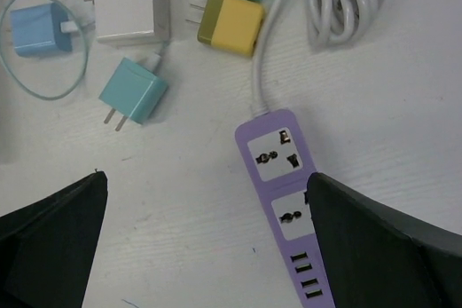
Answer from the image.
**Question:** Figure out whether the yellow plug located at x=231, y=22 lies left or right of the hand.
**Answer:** right

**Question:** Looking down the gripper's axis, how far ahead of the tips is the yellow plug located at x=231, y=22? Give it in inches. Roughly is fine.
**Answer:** 6

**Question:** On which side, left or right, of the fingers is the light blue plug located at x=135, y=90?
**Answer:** left

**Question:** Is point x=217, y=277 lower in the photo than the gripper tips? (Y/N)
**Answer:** Y

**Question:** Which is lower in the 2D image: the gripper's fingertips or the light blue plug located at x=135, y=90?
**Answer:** the gripper's fingertips

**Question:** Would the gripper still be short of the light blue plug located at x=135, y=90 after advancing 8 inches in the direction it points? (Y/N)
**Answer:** N

